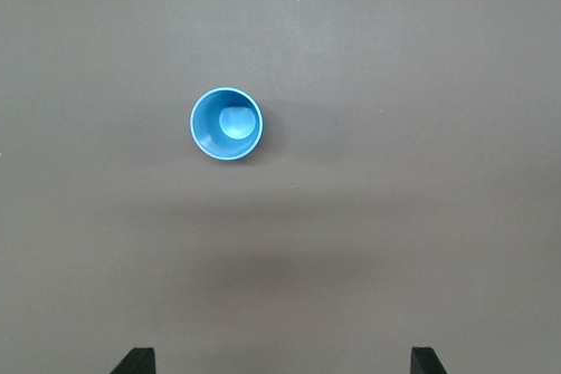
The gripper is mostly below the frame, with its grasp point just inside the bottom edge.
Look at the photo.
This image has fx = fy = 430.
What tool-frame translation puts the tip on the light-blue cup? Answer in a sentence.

Your fingertips get to the light-blue cup if you move the hand 0.104 m to the left, 0.121 m up and 0.414 m forward.

